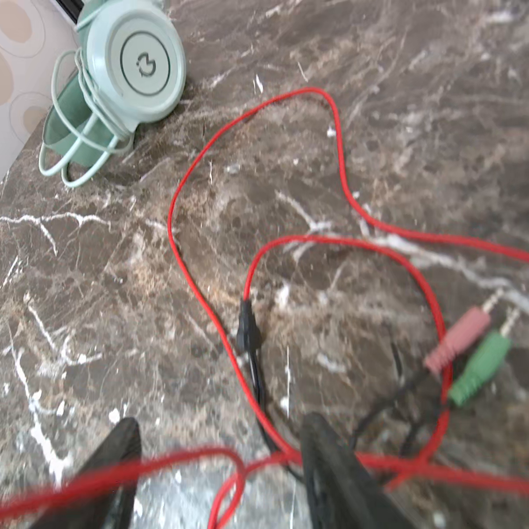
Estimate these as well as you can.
To line up sideways with the green plug at x=487, y=359, should the gripper move to the left or to the right? Answer: right
to line up with the pink plug at x=470, y=327, should the gripper go left or right? Answer: right
